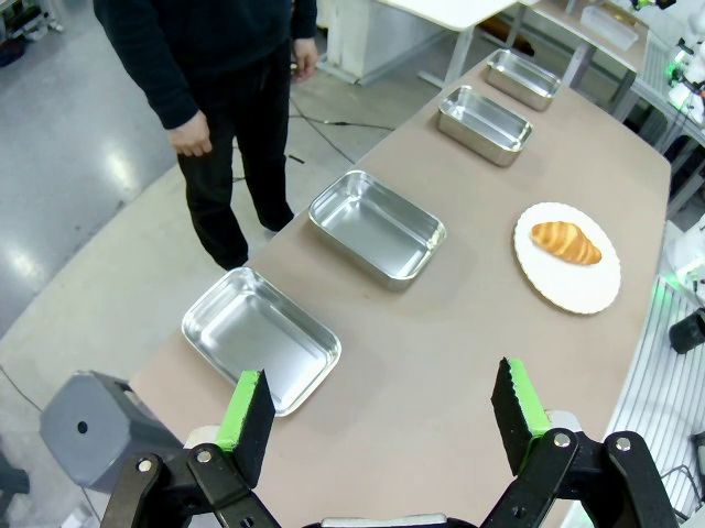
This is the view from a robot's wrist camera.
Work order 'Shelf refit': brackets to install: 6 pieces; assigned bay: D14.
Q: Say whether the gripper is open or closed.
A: It is open.
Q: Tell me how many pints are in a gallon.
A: 8 pints
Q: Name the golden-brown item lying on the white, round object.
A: It is a croissant.
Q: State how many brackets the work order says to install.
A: The work order says to install 6 brackets.
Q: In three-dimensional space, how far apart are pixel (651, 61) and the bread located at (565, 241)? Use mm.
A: 1733 mm
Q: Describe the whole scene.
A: A robot gripper with black and green fingers is over a tan table holding four metal trays and a white plate with a croissant on it. A person in dark clothes stands on the far left side of the table, near a grey stool. More tables and some robotic equipment are visible in the background.
